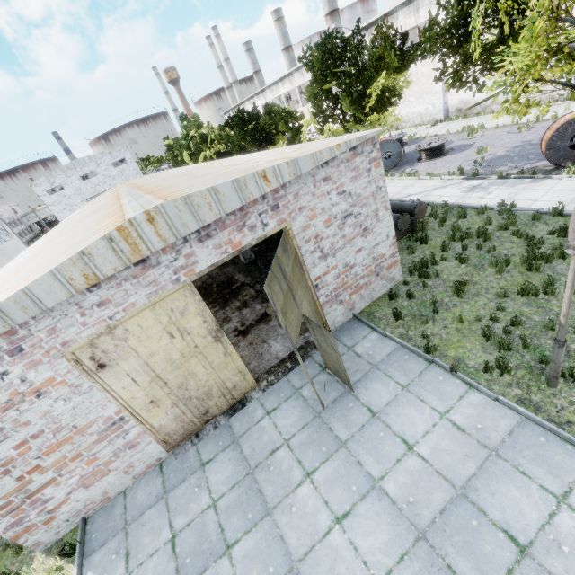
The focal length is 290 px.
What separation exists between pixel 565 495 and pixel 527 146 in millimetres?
18121

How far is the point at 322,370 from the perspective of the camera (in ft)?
27.3

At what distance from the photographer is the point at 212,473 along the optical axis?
6.98 meters

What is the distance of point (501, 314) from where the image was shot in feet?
25.3

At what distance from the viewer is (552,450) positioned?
507 cm

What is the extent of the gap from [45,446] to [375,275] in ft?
31.6

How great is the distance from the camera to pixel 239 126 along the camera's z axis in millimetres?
21547

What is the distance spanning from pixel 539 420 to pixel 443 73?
840cm

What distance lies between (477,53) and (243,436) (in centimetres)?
1090

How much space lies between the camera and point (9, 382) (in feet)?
18.1

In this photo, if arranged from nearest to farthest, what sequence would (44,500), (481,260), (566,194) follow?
(44,500) → (481,260) → (566,194)

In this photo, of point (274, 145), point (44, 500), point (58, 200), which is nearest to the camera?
point (44, 500)

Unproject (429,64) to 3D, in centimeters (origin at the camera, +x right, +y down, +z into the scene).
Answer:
(1254, -1979, 2548)

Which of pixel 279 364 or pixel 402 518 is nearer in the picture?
pixel 402 518

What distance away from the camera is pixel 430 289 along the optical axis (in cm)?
945

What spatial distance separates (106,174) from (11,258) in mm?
29506

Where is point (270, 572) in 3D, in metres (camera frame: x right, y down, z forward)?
(-0.29, 5.04, 5.08)

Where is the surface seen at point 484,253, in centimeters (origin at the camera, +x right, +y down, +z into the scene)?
(682, -116, 994)

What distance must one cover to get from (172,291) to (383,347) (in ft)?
19.2

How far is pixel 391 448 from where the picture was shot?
6008mm

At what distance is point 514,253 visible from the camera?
371 inches

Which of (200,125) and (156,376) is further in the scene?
(200,125)

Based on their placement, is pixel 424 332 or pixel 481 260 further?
pixel 481 260
